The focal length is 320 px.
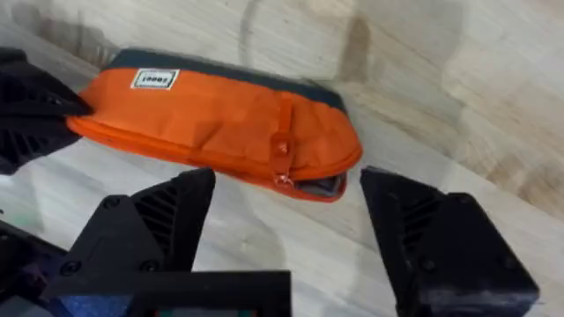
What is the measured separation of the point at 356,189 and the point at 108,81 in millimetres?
246

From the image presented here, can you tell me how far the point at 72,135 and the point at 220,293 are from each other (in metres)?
0.21

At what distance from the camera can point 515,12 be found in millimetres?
237

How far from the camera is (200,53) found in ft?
0.94

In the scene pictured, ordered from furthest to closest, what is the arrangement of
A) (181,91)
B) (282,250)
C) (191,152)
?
(282,250), (181,91), (191,152)

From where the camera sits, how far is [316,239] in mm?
369

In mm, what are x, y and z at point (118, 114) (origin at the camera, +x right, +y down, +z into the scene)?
(-122, -28, 234)

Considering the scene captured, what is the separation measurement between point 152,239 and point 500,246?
12.8 centimetres

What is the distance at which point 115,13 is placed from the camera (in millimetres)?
282

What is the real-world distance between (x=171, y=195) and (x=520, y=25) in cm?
27.1

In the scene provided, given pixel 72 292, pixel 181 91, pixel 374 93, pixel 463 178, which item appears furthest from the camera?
pixel 463 178

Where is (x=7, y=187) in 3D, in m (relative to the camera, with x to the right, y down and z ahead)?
(-0.351, 0.043, 0.405)

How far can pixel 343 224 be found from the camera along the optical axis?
1.158 feet

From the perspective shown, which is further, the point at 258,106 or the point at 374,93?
the point at 374,93

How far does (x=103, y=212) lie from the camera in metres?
0.14

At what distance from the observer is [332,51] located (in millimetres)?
269

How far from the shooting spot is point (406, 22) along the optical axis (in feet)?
0.82

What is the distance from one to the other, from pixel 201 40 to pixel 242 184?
15.1 centimetres

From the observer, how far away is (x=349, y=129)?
25.6cm

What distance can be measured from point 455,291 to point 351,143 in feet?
0.51

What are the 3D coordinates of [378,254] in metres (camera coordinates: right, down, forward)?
(0.105, 0.114, 0.365)

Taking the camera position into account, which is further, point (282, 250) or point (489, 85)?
point (282, 250)

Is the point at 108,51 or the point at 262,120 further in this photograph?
the point at 108,51
